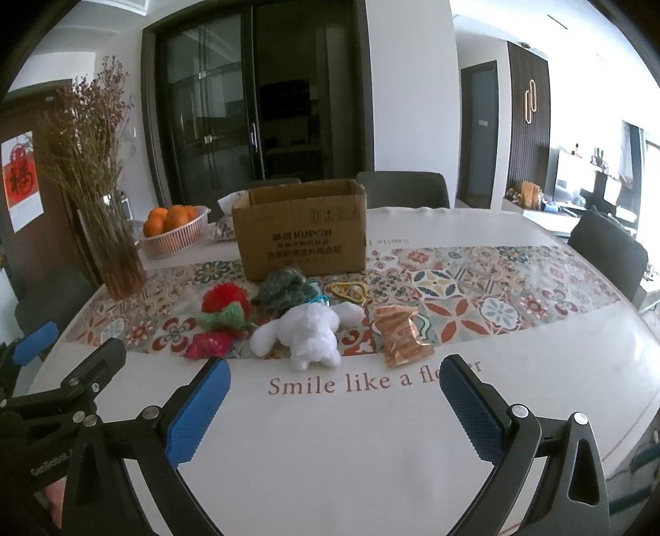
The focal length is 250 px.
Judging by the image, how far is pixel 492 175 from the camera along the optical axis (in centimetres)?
246.8

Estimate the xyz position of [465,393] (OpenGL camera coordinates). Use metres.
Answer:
(0.050, -0.041, -0.080)

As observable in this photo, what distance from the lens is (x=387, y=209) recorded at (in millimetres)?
803

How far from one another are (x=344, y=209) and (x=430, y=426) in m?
0.347

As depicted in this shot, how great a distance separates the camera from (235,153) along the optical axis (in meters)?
1.505

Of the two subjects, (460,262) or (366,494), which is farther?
(460,262)

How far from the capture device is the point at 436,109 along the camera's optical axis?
49.85 inches

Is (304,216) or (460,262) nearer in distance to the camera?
(304,216)

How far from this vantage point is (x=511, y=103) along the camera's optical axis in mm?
1695

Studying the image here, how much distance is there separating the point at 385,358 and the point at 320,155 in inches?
66.70

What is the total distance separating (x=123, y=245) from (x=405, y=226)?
0.742 metres

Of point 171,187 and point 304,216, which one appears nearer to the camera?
point 304,216

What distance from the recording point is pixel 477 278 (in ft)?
1.501

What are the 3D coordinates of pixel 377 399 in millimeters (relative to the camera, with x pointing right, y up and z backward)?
(51, -134, -272)

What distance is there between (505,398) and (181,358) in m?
0.459

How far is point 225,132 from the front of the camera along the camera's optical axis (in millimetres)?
1412

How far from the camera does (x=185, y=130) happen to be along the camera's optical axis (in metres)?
1.358
